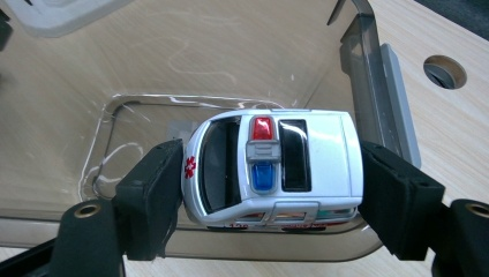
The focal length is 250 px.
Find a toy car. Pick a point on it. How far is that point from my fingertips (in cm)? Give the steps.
Where the fingertips would meet: pixel (263, 152), depth ≈ 11.2 cm
Toy car: pixel (272, 174), depth ≈ 7.6 cm
Forward = object depth - fingertip depth = 7.6 - 11.2 = -3.6 cm
Right of the fingertips ≈ 0.0 cm
Down from the fingertips ≈ 0.5 cm
Straight-line distance = √(forward² + right² + down²) = √((-3.6)² + 0.0² + 0.5²) = 3.6 cm
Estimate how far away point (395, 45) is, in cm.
30.9
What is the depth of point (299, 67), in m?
0.289
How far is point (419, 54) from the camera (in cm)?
30.4
